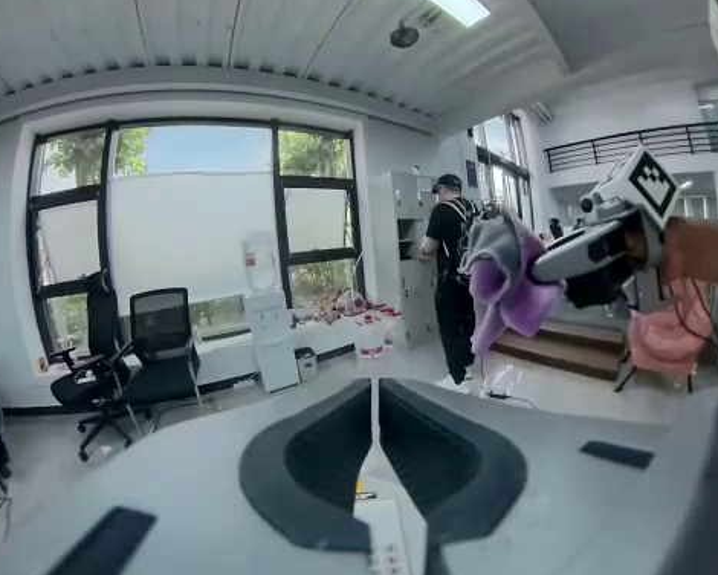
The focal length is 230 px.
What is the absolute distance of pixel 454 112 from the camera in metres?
2.403

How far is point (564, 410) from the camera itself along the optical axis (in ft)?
3.674

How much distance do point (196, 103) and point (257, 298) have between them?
6.238ft

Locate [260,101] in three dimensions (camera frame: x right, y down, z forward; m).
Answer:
(-0.984, -1.765, 1.719)

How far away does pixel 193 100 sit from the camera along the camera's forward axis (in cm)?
142.1

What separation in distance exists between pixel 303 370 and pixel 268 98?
2.621 meters

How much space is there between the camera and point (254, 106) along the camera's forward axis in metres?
1.737

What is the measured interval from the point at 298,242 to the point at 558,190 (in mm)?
7946

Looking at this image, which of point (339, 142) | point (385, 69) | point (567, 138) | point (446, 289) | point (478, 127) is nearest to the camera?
point (446, 289)

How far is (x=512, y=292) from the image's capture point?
188 mm

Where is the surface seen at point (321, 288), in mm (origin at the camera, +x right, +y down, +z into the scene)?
(-431, 12, 2630)

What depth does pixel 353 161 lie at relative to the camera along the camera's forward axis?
2550mm

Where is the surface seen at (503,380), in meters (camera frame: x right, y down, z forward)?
(1.148, 0.772, 1.616)

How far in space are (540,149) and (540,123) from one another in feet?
3.500

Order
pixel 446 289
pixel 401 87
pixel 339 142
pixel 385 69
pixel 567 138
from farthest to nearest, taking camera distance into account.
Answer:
pixel 567 138
pixel 339 142
pixel 401 87
pixel 385 69
pixel 446 289

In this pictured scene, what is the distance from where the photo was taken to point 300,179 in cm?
231.9

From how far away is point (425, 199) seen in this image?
226.9 centimetres

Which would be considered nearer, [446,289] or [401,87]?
[446,289]

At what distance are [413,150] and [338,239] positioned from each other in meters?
1.567

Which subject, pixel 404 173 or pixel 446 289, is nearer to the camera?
pixel 446 289

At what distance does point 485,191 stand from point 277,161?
3.913 m

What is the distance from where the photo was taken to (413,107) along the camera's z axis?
94.96 inches

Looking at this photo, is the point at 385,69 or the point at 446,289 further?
the point at 385,69
